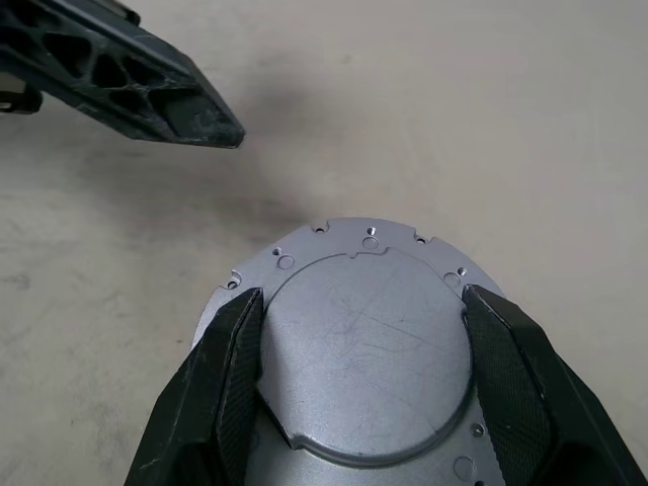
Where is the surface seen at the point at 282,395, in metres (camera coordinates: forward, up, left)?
(0.088, -0.034, 0.008)

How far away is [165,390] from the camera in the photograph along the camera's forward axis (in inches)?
2.81

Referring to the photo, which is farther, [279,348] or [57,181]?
[57,181]

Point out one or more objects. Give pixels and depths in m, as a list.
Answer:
- silver-grey lid [365, 354]: 0.094 m

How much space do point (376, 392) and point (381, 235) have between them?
43 millimetres

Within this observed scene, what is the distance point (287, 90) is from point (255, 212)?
75mm

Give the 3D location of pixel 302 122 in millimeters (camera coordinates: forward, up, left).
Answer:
(184, 56, 8)

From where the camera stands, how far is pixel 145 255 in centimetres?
14.3

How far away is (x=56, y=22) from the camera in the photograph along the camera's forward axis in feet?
0.28

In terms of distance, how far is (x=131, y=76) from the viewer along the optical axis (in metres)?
0.09

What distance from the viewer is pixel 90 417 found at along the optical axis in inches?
4.46

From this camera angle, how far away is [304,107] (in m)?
0.19

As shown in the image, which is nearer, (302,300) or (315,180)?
(302,300)

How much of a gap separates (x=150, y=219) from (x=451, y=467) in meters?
0.13

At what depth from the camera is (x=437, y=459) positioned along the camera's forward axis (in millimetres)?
81

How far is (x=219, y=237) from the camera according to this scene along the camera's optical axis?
0.15m

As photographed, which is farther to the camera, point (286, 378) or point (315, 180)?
point (315, 180)

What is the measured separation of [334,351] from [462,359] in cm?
3.0
